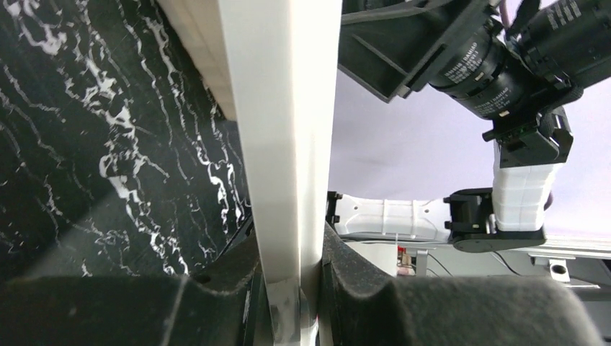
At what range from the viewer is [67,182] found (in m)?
0.26

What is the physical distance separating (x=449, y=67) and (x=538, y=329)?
24.6 cm

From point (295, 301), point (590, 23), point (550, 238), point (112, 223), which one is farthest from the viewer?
point (550, 238)

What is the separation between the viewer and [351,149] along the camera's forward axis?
84.3 centimetres

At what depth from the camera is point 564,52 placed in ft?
0.75

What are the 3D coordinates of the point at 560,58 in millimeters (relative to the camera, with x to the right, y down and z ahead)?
(196, -89, 231)

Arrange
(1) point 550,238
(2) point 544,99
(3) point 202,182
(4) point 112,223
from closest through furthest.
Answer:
1. (2) point 544,99
2. (4) point 112,223
3. (3) point 202,182
4. (1) point 550,238

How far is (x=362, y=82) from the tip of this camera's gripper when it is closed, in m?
0.13

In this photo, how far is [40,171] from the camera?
0.795 ft

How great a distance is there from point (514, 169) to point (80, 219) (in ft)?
1.46

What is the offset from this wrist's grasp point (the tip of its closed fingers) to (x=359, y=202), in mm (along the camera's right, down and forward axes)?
(112, 30, 420)

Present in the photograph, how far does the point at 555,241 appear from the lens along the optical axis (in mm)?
756

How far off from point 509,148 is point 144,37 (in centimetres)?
40.1

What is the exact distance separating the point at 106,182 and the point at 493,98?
0.36 metres

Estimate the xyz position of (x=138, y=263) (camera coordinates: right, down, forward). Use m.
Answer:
(-0.173, 0.094, 0.332)

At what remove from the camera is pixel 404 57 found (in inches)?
8.51

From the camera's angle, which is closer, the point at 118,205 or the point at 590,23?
the point at 590,23

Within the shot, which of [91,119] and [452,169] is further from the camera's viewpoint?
[452,169]

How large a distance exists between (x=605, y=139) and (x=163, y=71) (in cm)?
81.6

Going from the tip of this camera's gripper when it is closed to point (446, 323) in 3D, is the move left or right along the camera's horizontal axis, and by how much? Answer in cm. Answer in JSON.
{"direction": "right", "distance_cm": 2.1}

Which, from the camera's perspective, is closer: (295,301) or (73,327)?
(73,327)

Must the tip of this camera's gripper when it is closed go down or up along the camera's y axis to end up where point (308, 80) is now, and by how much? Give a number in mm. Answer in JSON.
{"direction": "up", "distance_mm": 34}

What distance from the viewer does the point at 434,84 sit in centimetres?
25.8

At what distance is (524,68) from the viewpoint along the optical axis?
25.6 centimetres

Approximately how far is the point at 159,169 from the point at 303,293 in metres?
0.32

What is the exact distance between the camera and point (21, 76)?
0.755ft

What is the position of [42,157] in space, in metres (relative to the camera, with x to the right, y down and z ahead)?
(-0.204, -0.015, 0.243)
